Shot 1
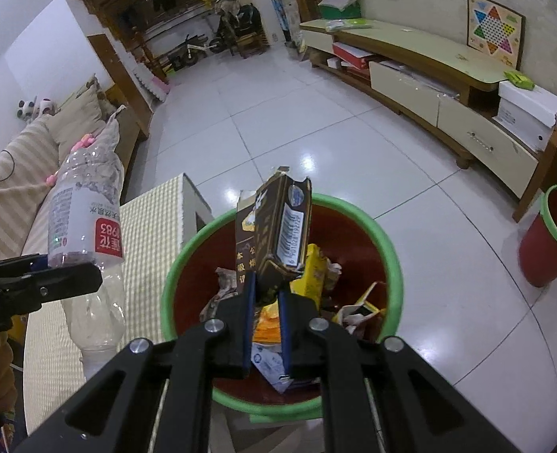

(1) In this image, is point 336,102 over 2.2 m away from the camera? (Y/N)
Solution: N
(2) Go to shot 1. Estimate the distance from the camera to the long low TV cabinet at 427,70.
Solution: Roughly 0.69 m
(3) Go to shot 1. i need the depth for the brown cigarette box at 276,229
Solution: Roughly 0.12 m
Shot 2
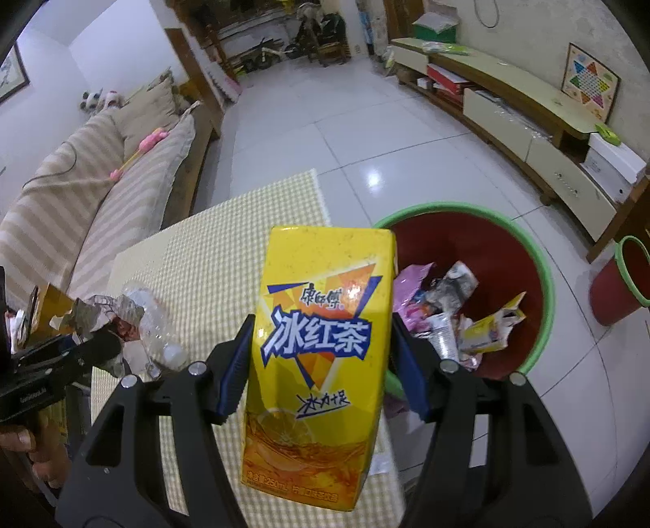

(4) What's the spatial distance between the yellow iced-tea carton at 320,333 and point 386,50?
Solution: Roughly 2.56 m
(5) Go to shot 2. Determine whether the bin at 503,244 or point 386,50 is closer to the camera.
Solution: The bin at 503,244
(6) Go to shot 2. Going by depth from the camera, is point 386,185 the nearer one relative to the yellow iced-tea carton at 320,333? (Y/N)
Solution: N
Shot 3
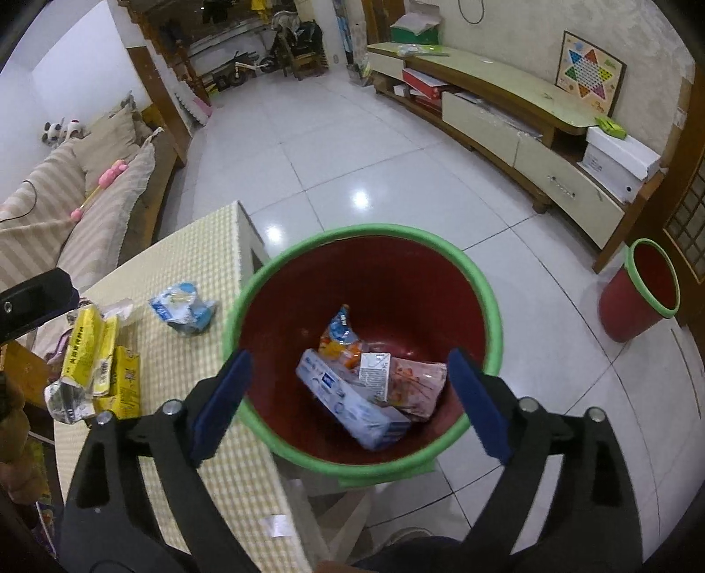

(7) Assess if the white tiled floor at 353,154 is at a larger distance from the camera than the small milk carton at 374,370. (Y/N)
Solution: Y
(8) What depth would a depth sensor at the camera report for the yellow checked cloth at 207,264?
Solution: Roughly 0.34 m
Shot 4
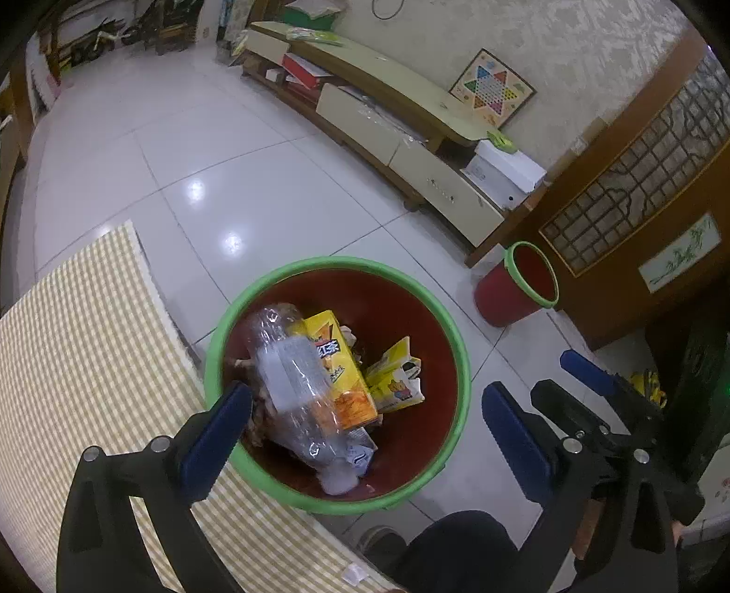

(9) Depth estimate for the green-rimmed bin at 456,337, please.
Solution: Roughly 0.28 m
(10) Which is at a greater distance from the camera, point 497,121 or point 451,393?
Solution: Point 497,121
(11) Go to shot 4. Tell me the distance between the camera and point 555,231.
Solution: Roughly 1.02 m
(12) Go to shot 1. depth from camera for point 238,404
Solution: Roughly 0.17 m
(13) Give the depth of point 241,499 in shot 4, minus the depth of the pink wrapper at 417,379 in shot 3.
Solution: -0.18 m
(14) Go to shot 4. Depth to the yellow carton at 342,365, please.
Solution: Roughly 0.29 m
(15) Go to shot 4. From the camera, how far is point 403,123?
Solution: Roughly 0.95 m
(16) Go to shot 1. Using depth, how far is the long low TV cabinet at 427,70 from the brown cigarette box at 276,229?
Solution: Roughly 1.03 m
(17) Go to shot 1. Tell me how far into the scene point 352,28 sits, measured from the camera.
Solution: Roughly 1.01 m
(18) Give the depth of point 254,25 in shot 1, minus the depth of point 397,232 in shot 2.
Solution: 1.88 m
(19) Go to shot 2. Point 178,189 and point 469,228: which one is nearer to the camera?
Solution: Point 469,228
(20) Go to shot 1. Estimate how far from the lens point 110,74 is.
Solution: Roughly 1.40 m
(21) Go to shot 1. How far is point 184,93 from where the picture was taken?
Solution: Roughly 2.31 m
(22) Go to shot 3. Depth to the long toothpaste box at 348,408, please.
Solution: Roughly 0.26 m
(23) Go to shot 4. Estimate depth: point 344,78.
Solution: Roughly 0.94 m
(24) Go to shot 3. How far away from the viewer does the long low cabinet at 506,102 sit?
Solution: Roughly 0.72 m
